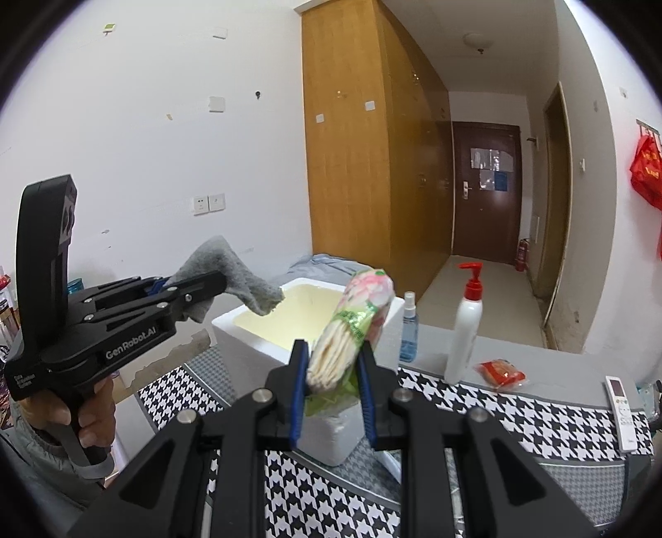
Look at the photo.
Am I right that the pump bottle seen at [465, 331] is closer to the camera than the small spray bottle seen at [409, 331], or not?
Yes.
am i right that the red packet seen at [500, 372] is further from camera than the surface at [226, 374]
No.
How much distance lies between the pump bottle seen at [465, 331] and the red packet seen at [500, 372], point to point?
121 mm.
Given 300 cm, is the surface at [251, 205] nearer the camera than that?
Yes.
